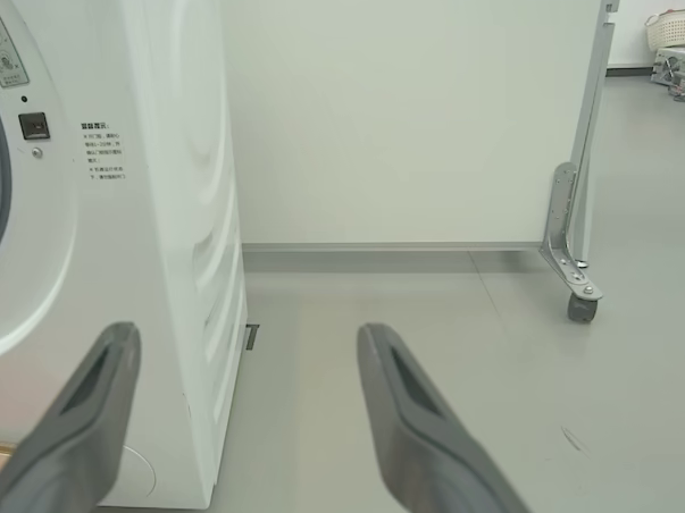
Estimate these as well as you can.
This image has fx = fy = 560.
What's the distance to the point at <294, 409> from the camera position (cm)? Just the number.
84.2
What's the distance to the point at <282, 110> from the camera position (cm)? Just the number.
108.0
What's the distance to the point at <326, 272> from the camera position (cm)? Just the number.
129.0
What's the distance to the point at <534, 443> from the camera position (cm)? Just the number.
80.2
What's the distance to the point at <352, 95> from the camera position (cm)? Just the number.
107.8
What's the distance to the point at <533, 142> from the camera position (cm)? Just the number.
114.1
